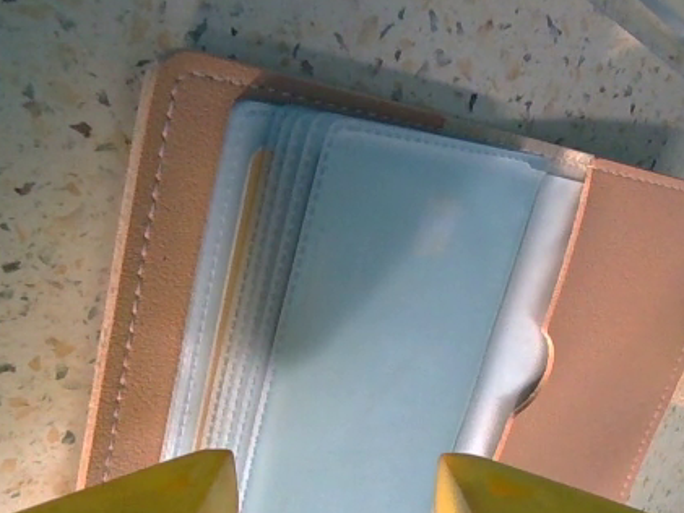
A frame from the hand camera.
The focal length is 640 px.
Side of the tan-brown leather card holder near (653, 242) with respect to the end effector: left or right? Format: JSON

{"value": "right"}

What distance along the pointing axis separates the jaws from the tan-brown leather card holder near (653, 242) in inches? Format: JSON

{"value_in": 2.9}

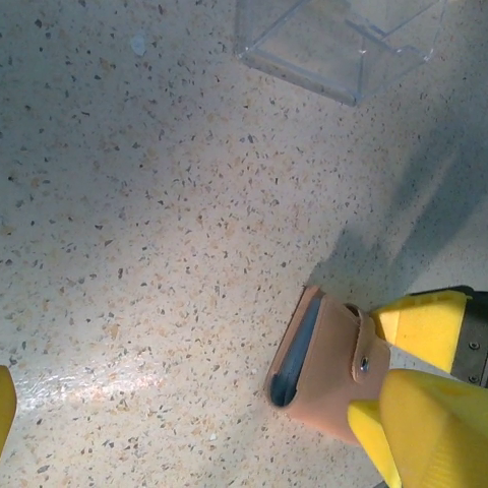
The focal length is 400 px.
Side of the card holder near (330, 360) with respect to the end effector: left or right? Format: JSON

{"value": "right"}

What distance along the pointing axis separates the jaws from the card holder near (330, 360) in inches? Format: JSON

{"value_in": 4.4}

